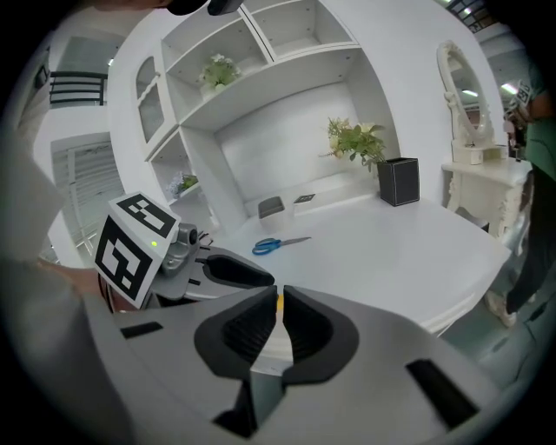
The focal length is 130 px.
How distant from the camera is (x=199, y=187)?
507 millimetres

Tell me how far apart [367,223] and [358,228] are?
0.094 feet

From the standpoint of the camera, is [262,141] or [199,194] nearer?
[262,141]

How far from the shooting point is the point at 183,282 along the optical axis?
9.8cm

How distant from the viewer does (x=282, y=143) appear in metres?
0.581

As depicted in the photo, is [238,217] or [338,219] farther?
[238,217]

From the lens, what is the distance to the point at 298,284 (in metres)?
0.210

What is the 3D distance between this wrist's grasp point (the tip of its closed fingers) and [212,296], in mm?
58

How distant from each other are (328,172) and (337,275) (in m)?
0.540

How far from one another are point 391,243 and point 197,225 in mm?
844

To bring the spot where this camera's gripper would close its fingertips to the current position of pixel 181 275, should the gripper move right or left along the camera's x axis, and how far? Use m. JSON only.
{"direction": "left", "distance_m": 0.087}

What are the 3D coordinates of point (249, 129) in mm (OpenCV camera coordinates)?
(-157, -469, 572)

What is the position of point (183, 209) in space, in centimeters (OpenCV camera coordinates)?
(-52.7, -7.3, 61.8)

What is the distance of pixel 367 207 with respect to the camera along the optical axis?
35.8 centimetres

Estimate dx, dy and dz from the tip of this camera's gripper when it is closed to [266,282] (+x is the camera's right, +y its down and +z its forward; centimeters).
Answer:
(-1.4, 3.2, 6.8)

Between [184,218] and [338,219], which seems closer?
[338,219]

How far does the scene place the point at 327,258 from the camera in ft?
0.786

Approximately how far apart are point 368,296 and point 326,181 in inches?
21.89

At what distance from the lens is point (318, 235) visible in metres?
0.322

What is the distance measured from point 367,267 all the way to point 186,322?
0.234 metres

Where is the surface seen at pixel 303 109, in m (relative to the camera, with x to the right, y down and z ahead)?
(0.105, -0.527, 0.496)

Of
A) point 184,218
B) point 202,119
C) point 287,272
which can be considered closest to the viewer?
point 287,272

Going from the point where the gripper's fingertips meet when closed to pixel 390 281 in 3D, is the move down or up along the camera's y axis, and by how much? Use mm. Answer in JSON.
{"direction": "down", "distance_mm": 31}

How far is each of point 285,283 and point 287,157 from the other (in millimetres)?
575

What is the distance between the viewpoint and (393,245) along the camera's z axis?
7.80 inches

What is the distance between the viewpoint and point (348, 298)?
15.4 cm

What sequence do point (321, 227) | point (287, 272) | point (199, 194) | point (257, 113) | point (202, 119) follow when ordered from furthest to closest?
point (199, 194) > point (257, 113) > point (202, 119) > point (321, 227) > point (287, 272)
